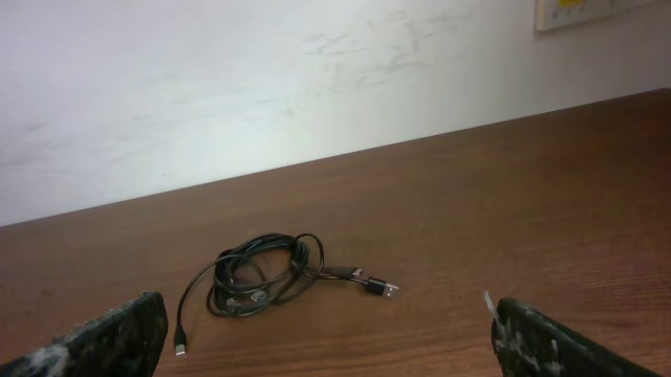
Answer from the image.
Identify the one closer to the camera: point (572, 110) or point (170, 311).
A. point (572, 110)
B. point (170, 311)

B

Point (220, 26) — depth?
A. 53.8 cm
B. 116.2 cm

A

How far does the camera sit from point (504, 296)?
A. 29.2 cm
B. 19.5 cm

A

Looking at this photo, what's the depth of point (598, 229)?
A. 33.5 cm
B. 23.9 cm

A

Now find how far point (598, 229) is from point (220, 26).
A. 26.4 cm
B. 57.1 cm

B

